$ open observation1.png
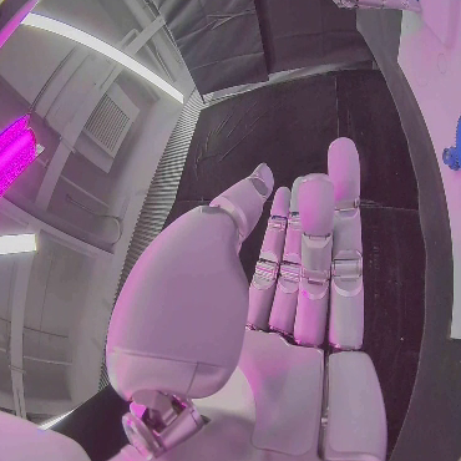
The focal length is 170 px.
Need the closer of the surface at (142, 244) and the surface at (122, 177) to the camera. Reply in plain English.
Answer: Should be the surface at (142, 244).
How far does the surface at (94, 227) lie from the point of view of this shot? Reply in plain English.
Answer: Its depth is about 1445 mm.
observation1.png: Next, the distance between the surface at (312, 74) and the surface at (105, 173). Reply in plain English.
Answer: approx 2095 mm
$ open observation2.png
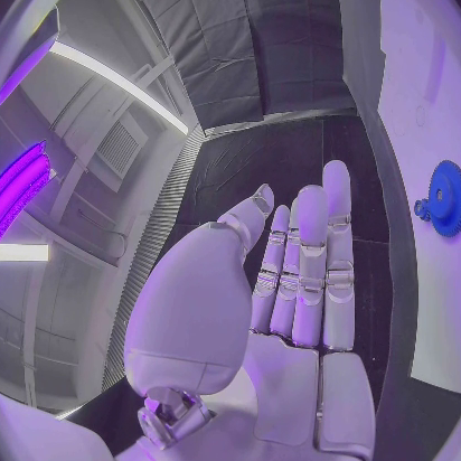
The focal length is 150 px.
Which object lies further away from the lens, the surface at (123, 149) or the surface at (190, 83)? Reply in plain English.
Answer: It's the surface at (123, 149).
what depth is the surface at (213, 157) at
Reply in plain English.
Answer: The depth is 1271 mm.
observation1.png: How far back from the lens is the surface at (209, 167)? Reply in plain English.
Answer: It's 1065 mm away.
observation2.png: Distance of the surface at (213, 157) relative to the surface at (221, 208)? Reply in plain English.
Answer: I'd say 513 mm.
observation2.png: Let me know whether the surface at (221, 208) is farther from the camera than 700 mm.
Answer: yep
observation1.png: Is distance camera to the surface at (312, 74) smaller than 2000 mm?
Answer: yep
